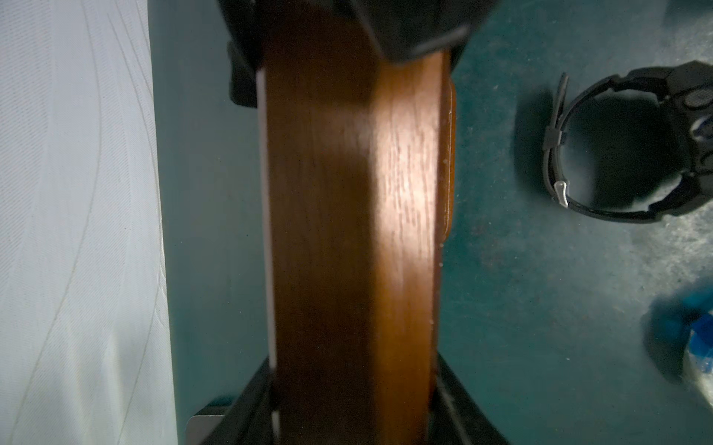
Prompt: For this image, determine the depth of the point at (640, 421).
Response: about 15.4 centimetres

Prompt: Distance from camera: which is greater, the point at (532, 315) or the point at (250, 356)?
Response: the point at (250, 356)

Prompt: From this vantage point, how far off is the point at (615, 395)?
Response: about 15.8 centimetres

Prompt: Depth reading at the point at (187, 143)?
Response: about 32.7 centimetres

